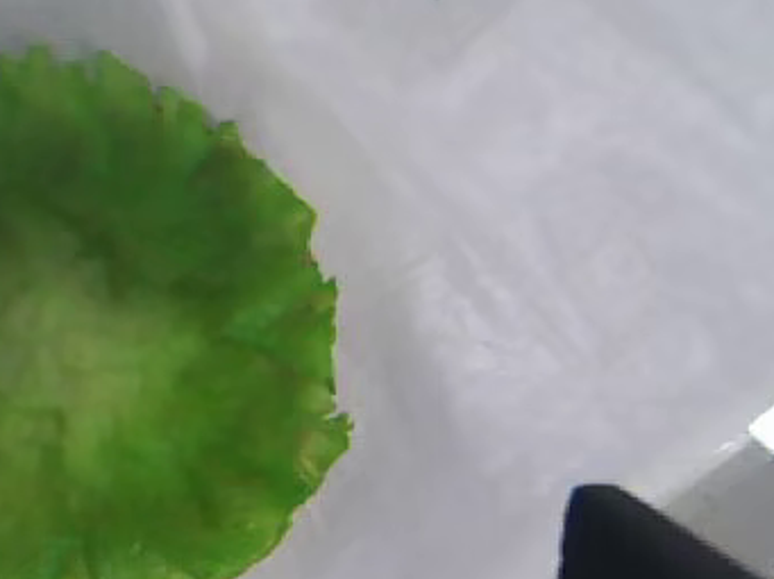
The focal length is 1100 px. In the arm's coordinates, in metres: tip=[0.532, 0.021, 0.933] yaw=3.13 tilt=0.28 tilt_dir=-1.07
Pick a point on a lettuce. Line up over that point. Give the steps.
Lettuce: pixel (51, 319)
Spot straight below the gripper: (288, 370)
Error right in the picture: about -0.047 m
Error up in the picture: about 0.009 m
Picture right, in the arm's axes = (cos(yaw), sin(yaw)) = (cos(3.13), sin(3.13)) = (-1.000, 0.012)
Picture up, in the arm's axes = (-sin(yaw), cos(yaw)) = (-0.012, -1.000)
Move = error right * picture right + error up * picture up = -0.047 * (-1.000, 0.012) + 0.009 * (-0.012, -1.000) = (0.047, -0.010) m
Target = tip + move = (0.532, 0.021) + (0.047, -0.010) = (0.579, 0.011) m
Distance to move = sqrt(0.047^2 + (-0.010)^2) = 0.048 m
Lined up to begin with (within 0.02 m)? 0.048 >= 0.02, so no
